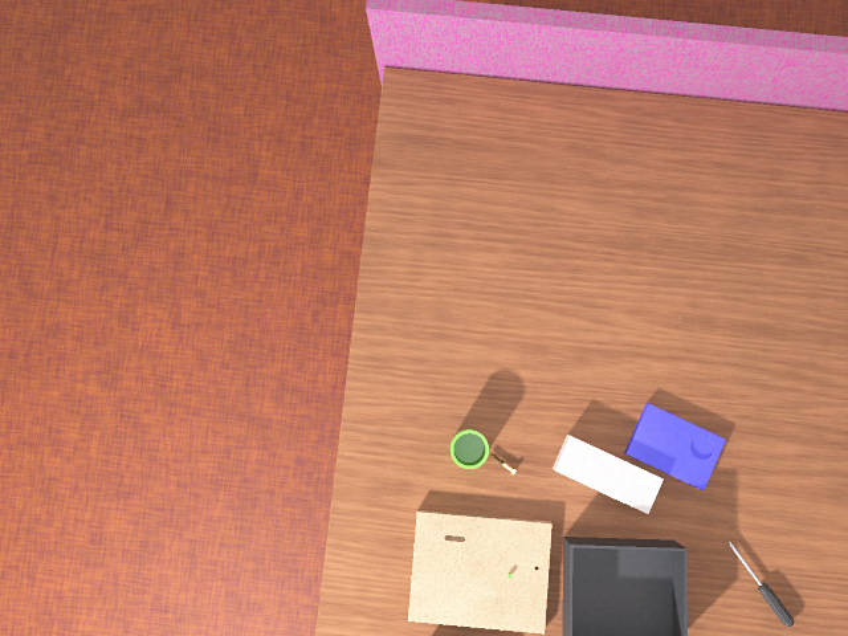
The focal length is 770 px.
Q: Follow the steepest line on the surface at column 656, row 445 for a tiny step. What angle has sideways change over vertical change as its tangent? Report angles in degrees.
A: 90
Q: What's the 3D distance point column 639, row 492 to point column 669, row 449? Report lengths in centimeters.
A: 6.8
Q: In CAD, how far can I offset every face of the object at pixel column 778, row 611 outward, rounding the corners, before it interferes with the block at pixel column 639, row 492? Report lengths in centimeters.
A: 10.8
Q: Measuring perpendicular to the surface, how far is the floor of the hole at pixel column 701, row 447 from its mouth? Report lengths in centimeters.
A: 0.4
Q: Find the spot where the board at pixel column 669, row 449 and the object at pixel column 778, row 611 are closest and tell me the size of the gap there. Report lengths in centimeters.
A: 6.9
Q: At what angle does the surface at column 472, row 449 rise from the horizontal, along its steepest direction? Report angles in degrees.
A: 1
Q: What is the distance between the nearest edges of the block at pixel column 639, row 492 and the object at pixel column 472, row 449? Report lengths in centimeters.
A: 8.6
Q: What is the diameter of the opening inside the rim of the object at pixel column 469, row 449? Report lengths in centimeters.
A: 4.0
